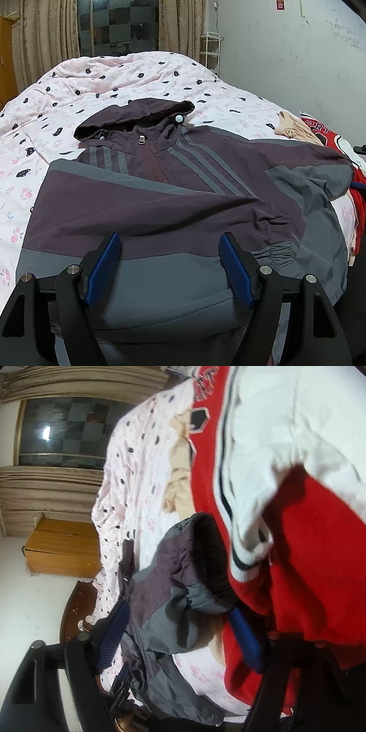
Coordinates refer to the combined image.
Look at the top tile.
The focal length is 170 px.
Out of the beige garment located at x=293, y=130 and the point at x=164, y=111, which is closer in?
the point at x=164, y=111

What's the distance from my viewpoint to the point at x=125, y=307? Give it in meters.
around 0.083 meters

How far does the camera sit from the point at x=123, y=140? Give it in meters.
around 0.251 meters

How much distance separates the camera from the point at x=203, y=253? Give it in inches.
around 4.8 inches

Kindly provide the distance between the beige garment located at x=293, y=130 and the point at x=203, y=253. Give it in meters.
around 0.409 meters

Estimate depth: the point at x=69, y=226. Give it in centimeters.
around 11.6 centimeters

